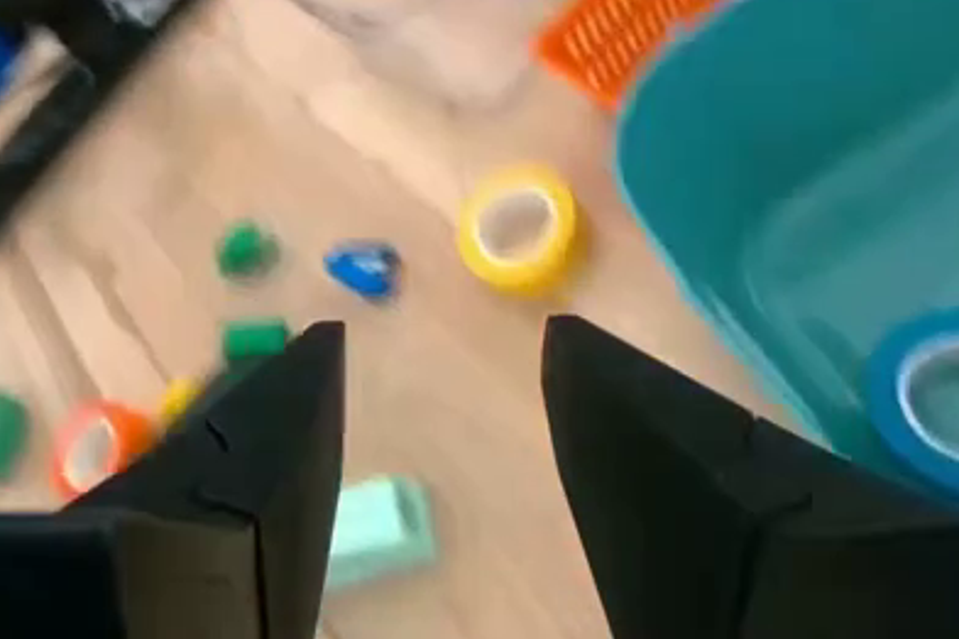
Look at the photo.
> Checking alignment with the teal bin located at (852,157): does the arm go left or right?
Right.
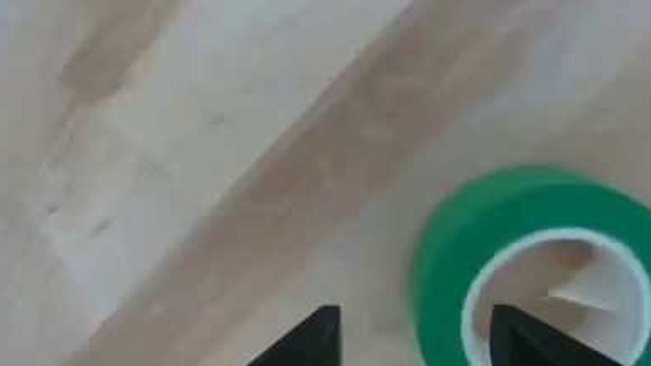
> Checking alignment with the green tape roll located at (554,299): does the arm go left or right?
Right.
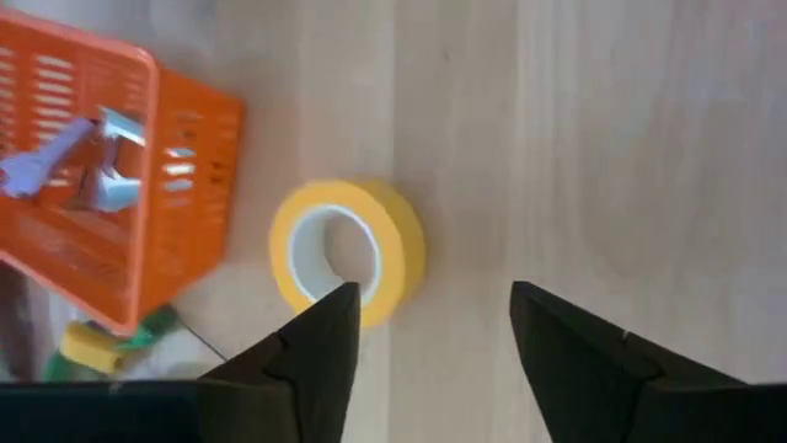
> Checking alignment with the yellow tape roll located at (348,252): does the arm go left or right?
Left.
